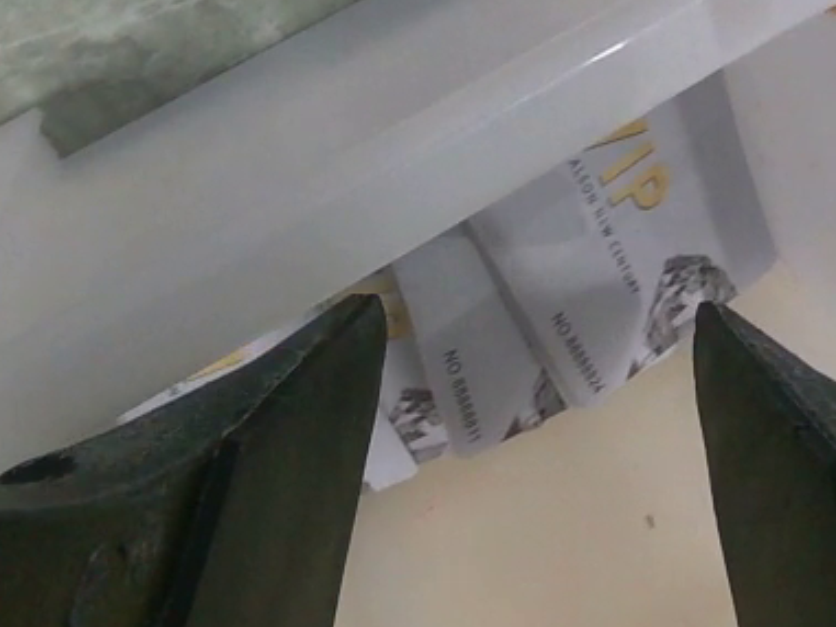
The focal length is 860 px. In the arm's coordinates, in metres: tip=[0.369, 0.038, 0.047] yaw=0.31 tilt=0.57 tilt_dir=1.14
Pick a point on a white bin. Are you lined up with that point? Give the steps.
White bin: pixel (538, 584)
Going straight down, the gripper lands at: (518, 276)
Gap right in the picture ≈ -0.003 m
Gap up in the picture ≈ -0.063 m
Picture right, in the arm's axes = (cos(yaw), sin(yaw)) = (cos(0.31), sin(0.31)) = (0.952, 0.305)
Picture up, in the arm's axes = (-sin(yaw), cos(yaw)) = (-0.305, 0.952)
Move = gap right × picture right + gap up × picture up = -0.003 × (0.952, 0.305) + (-0.063) × (-0.305, 0.952) = (0.016, -0.061) m
New position = tip + move = (0.369, 0.038) + (0.016, -0.061) = (0.385, -0.023) m
Length of the move = √(0.016² + (-0.061)²) = 0.063 m
Lined up (within 0.02 m)? 0.063 ≥ 0.02, so no
